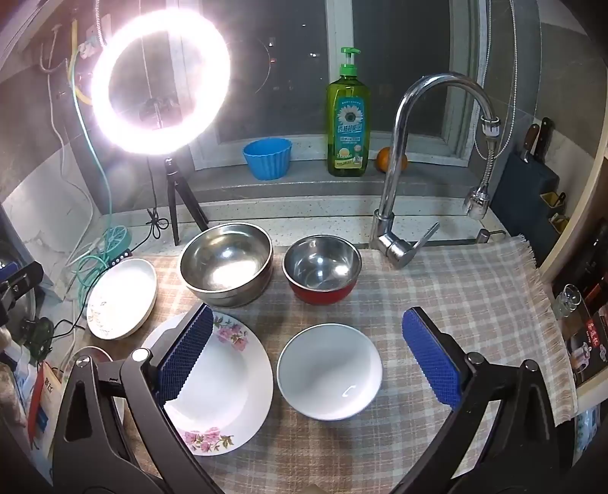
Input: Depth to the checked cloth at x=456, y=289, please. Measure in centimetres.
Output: Looks like 33.6 centimetres.
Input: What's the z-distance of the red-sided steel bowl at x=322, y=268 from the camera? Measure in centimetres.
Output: About 36.5 centimetres.
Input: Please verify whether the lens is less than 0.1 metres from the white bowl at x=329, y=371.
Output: no
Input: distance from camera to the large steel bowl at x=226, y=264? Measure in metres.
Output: Roughly 0.367 metres from the viewpoint.
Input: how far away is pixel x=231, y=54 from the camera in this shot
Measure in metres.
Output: It's roughly 0.399 metres from the lens.
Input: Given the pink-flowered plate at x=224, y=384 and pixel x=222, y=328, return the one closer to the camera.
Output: The pink-flowered plate at x=224, y=384.
